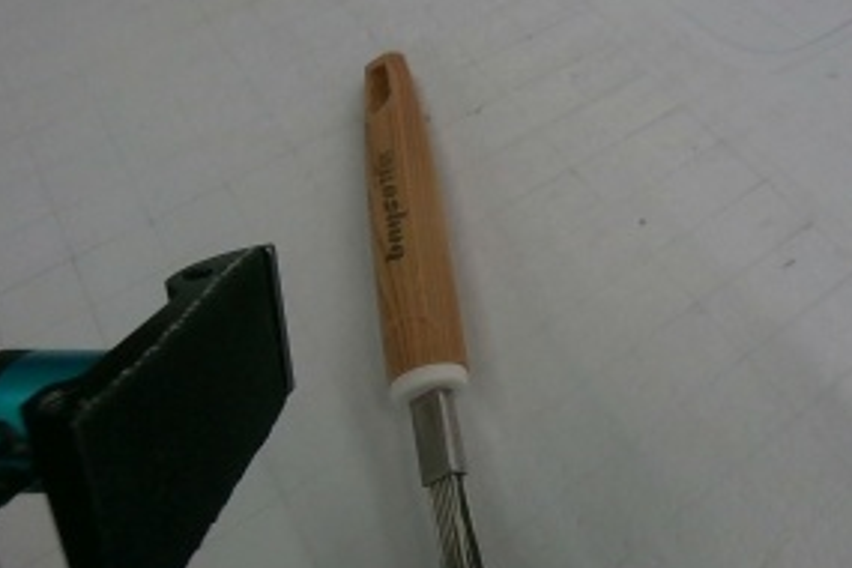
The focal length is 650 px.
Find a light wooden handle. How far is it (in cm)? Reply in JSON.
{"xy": [420, 321], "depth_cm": 15.6}
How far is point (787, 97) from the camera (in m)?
0.224
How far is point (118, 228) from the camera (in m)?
0.191
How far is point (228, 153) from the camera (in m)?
0.207
